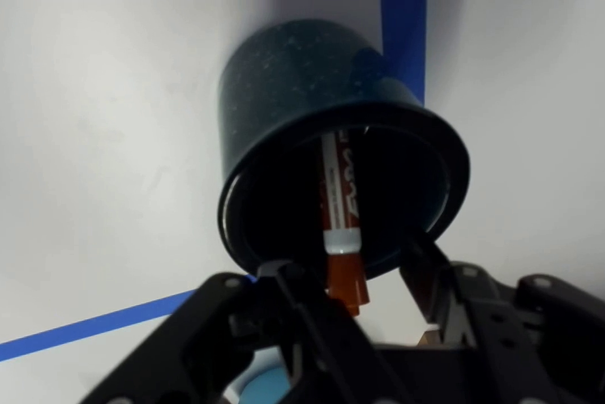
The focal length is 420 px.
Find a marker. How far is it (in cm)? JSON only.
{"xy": [340, 198], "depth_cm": 18.5}
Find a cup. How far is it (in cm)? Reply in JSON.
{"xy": [305, 73], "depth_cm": 16.0}
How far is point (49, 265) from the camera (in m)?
0.294
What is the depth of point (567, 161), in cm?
30.4
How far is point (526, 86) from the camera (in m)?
0.254
